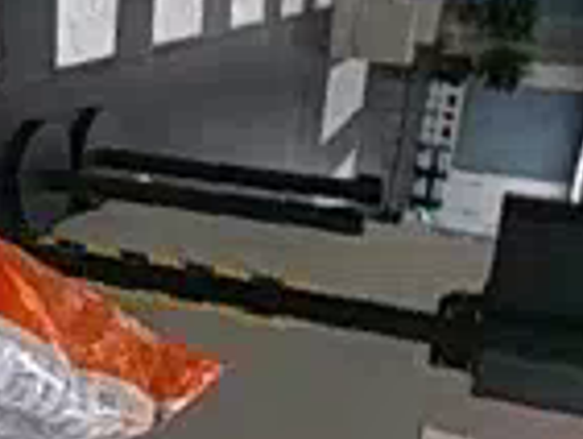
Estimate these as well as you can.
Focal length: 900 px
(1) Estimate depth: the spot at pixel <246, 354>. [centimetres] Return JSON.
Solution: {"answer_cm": 236}
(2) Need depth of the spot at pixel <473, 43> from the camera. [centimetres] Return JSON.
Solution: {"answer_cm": 1519}
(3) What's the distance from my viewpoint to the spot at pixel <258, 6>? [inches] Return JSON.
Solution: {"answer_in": 175}
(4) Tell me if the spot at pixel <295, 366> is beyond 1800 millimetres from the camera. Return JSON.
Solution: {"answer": true}
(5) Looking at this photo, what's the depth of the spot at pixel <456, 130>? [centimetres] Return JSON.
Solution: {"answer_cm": 1603}
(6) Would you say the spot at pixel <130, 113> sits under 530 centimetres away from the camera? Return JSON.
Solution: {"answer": true}
